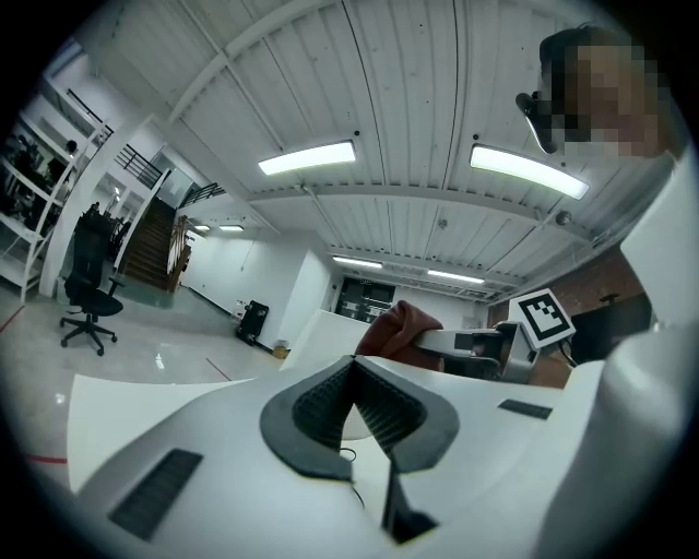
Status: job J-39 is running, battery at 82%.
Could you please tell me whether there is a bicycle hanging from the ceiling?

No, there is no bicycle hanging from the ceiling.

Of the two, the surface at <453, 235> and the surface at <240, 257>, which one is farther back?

surface at <240, 257>

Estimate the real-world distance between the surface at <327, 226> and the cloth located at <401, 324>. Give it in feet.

11.3

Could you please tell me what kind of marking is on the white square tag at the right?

A black-and-white fiducial marker pattern

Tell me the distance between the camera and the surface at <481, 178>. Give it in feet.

4.6

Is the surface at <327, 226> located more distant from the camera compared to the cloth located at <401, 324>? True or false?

true

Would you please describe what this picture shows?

A wide-angle view from a gripper shows its dark jaws in front of a reddish-brown cloth, inside a large white room with ceiling lights, a staircase and an office chair.

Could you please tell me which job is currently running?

The job currently running is J-39.

